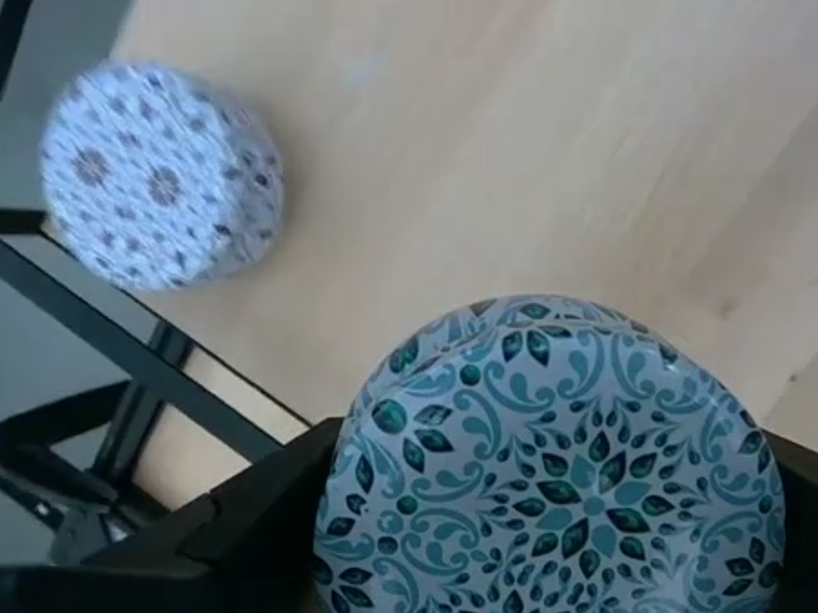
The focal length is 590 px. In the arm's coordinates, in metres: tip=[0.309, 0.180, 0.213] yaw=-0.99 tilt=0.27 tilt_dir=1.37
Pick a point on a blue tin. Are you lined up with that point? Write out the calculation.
Blue tin: pixel (158, 175)
Going straight down, the gripper lands at: (516, 435)
Offset right in the picture ≈ -0.098 m
Offset up in the picture ≈ 0.053 m
Picture right, in the arm's axes = (cos(yaw), sin(yaw)) = (cos(-0.99), sin(-0.99)) = (0.549, -0.836)
Picture up, in the arm's axes = (-sin(yaw), cos(yaw)) = (0.836, 0.549)
Move = offset right × picture right + offset up × picture up = -0.098 × (0.549, -0.836) + 0.053 × (0.836, 0.549) = (-0.009, 0.111) m
Target = tip + move = (0.309, 0.180) + (-0.009, 0.111) = (0.300, 0.291) m
Distance to move = √((-0.009)² + 0.111²) = 0.111 m
Lined up (within 0.02 m)? 0.111 ≥ 0.02, so no
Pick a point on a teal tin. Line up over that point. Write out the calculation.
Teal tin: pixel (548, 479)
Going straight down, the gripper lands at: (516, 435)
Offset right in the picture ≈ 0.007 m
Offset up in the picture ≈ 0.007 m (as if seen from straight overhead; perspective puts the point's pixel below the landing spot)
Picture right, in the arm's axes = (cos(yaw), sin(yaw)) = (cos(-0.99), sin(-0.99)) = (0.549, -0.836)
Picture up, in the arm's axes = (-sin(yaw), cos(yaw)) = (0.836, 0.549)
Move = offset right × picture right + offset up × picture up = 0.007 × (0.549, -0.836) + 0.007 × (0.836, 0.549) = (0.010, -0.002) m
Target = tip + move = (0.309, 0.180) + (0.010, -0.002) = (0.319, 0.178) m
Distance to move = √(0.010² + (-0.002)²) = 0.010 m
Lined up before the move (within 0.02 m)? 0.010 < 0.02, so yes
